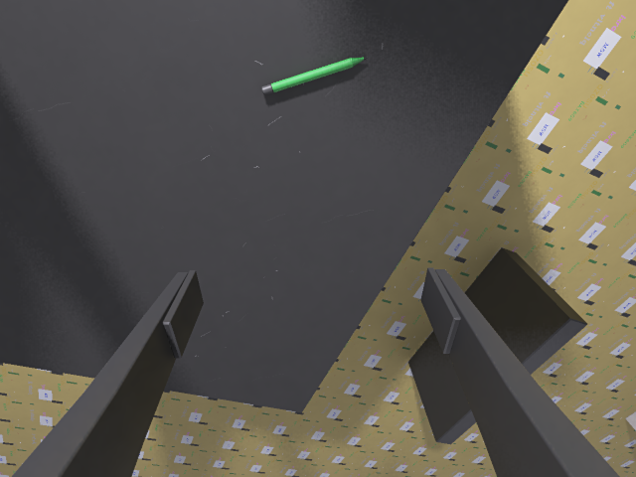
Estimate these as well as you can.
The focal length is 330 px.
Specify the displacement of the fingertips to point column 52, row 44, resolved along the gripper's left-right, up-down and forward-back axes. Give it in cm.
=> Left 23.4 centimetres, up 7.8 centimetres, forward 25.1 centimetres.
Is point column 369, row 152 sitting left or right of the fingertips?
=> Right.
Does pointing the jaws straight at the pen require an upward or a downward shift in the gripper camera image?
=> Up.
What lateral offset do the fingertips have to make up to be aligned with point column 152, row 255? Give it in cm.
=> Left 20.7 centimetres.
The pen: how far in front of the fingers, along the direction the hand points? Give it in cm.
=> 25.4 centimetres.
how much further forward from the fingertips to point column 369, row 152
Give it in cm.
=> 26.6 centimetres.
